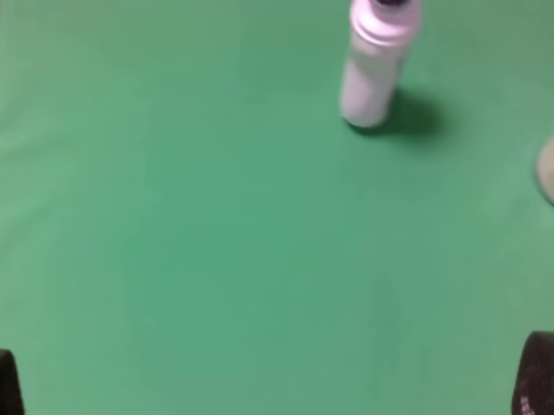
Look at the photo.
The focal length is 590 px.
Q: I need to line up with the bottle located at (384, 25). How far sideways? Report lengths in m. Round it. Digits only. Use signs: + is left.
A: -0.08
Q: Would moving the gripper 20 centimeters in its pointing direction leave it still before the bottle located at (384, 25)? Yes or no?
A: yes
